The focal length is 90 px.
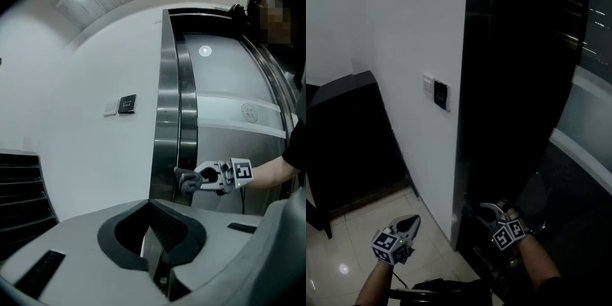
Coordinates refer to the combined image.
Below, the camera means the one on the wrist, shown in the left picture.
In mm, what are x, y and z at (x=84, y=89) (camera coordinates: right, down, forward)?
(-566, -528, 538)

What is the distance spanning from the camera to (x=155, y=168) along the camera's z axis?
29.3 cm

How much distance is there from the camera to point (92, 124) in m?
0.447

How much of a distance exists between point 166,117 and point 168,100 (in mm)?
69

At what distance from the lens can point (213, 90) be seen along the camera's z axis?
1.326 feet

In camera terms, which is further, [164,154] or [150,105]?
[150,105]

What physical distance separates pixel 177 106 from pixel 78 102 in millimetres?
790

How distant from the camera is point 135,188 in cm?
33.6

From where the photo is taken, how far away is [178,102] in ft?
0.923

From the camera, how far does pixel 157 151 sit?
0.962 feet

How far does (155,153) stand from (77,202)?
2.155 feet

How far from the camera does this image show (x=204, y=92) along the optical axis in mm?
419

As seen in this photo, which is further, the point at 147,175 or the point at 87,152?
the point at 87,152

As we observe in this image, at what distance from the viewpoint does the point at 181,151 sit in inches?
11.75

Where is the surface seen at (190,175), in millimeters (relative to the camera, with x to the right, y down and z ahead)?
(100, 59, 224)

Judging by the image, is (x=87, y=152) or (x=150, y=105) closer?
(x=150, y=105)

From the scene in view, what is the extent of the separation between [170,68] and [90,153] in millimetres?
577
